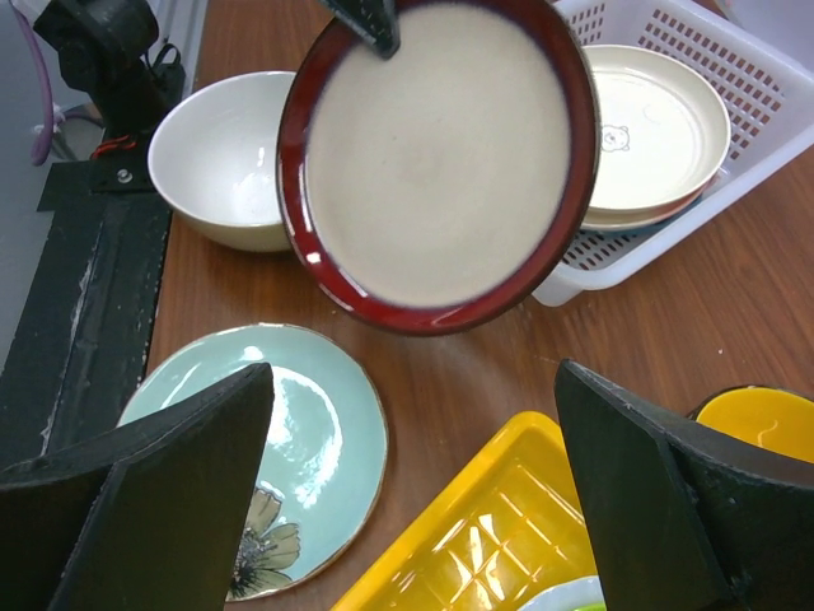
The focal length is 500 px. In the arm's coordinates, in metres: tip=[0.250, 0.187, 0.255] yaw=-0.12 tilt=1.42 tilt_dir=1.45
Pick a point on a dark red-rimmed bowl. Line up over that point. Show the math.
Dark red-rimmed bowl: pixel (547, 32)
Going straight down, the gripper lands at: (407, 512)
Offset right in the image ≈ 0.066 m
Offset up in the image ≈ 0.185 m
Image right, in the arm's axes = (cos(yaw), sin(yaw)) = (cos(-0.12), sin(-0.12)) = (0.993, -0.120)
Image up, in the arm's axes = (-sin(yaw), cos(yaw)) = (0.120, 0.993)
Move = offset right × image right + offset up × image up = 0.066 × (0.993, -0.120) + 0.185 × (0.120, 0.993) = (0.088, 0.176) m
New position = tip + move = (0.250, 0.187) + (0.088, 0.176) = (0.338, 0.363) m
Length of the move = √(0.088² + 0.176²) = 0.197 m
Lined up before moving (within 0.02 m)? 0.197 ≥ 0.02, so no
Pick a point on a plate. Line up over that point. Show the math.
Plate: pixel (436, 175)
Going straight down, the gripper lands at: (407, 512)
Offset right in the image ≈ 0.015 m
Offset up in the image ≈ 0.160 m
Image right, in the arm's axes = (cos(yaw), sin(yaw)) = (cos(-0.12), sin(-0.12)) = (0.993, -0.120)
Image up, in the arm's axes = (-sin(yaw), cos(yaw)) = (0.120, 0.993)
Move = offset right × image right + offset up × image up = 0.015 × (0.993, -0.120) + 0.160 × (0.120, 0.993) = (0.034, 0.157) m
New position = tip + move = (0.250, 0.187) + (0.034, 0.157) = (0.284, 0.344) m
Length of the move = √(0.034² + 0.157²) = 0.161 m
Lined up before moving (within 0.02 m)? 0.161 ≥ 0.02, so no
